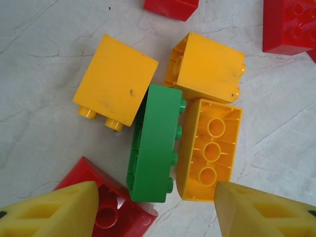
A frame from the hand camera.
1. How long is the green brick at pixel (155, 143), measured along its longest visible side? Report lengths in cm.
Maybe 6.3 cm.
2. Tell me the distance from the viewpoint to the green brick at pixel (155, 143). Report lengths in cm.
That's 10.5 cm.
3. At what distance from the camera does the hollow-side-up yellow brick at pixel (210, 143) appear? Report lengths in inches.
4.8 in.
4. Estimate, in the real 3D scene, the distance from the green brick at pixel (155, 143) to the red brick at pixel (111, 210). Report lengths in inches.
Close to 1.9 in.
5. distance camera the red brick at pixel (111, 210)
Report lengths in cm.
Estimated at 11.4 cm.
